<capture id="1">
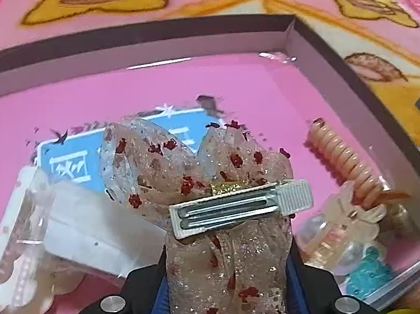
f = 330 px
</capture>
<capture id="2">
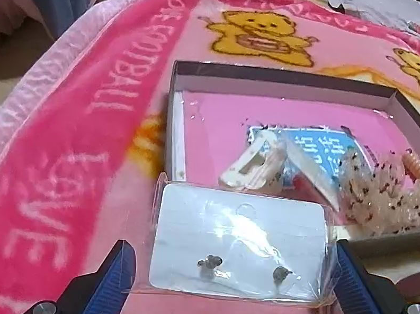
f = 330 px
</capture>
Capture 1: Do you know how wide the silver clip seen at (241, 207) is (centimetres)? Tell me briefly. About 1.0 cm.
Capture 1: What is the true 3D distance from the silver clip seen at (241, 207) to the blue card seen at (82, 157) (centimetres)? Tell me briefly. 12.3 cm or so.
